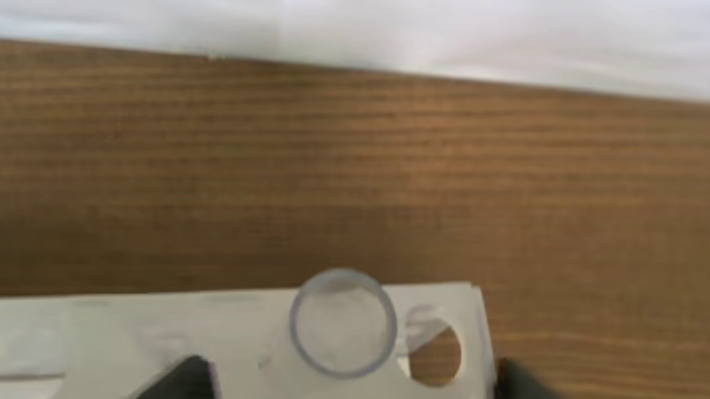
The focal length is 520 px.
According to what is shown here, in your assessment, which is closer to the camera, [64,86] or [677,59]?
[64,86]

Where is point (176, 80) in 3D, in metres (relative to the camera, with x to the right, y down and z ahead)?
(-0.086, -0.057, 0.252)

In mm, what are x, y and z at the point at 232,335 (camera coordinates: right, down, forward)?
(-27, 31, 115)

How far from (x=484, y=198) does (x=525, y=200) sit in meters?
0.021

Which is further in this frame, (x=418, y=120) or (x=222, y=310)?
(x=418, y=120)

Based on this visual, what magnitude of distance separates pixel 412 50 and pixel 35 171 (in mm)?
183

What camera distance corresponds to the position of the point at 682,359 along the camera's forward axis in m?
0.229

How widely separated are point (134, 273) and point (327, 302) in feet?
0.395

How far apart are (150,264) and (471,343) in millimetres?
140

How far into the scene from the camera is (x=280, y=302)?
0.393 feet

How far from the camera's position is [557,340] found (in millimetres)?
224

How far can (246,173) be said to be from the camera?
236 mm

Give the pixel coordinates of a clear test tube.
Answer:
(345,324)

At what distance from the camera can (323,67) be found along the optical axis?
27.3 centimetres

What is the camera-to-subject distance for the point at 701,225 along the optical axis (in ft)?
0.871

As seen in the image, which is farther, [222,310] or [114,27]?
[114,27]

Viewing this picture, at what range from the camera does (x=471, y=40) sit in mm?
265

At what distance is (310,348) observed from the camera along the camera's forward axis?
0.115m
